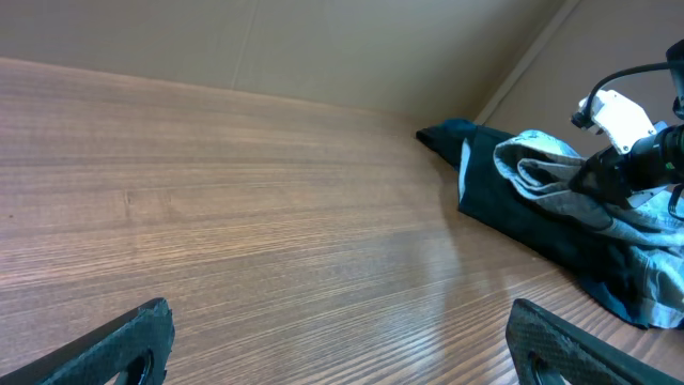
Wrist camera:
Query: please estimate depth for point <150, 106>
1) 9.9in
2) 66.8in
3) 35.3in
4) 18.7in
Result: 4) 18.7in
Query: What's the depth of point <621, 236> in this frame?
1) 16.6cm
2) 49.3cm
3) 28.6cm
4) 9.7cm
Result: 2) 49.3cm
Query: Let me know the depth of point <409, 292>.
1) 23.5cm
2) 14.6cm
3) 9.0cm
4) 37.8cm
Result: 4) 37.8cm
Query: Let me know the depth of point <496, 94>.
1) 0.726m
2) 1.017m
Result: 2) 1.017m
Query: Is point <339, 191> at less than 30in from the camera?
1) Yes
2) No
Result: 1) Yes
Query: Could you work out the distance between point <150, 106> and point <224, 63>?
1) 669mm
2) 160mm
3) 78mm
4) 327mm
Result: 2) 160mm
